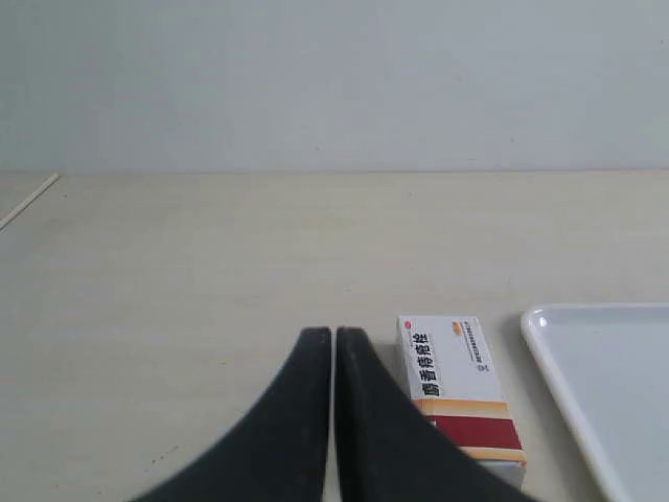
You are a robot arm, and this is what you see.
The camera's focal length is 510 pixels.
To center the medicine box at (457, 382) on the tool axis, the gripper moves 70mm right and 115mm down.
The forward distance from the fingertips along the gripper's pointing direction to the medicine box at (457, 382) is 146mm.
